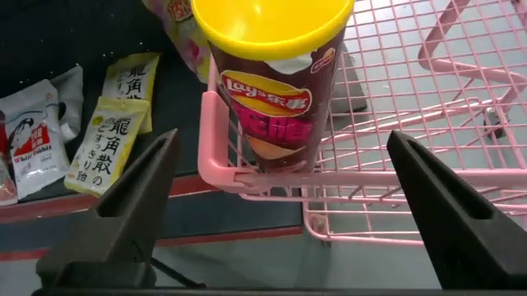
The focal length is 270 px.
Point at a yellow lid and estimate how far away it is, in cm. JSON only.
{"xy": [262, 30], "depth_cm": 10.1}
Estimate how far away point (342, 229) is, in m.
0.834
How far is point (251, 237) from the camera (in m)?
0.842
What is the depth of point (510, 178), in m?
0.136
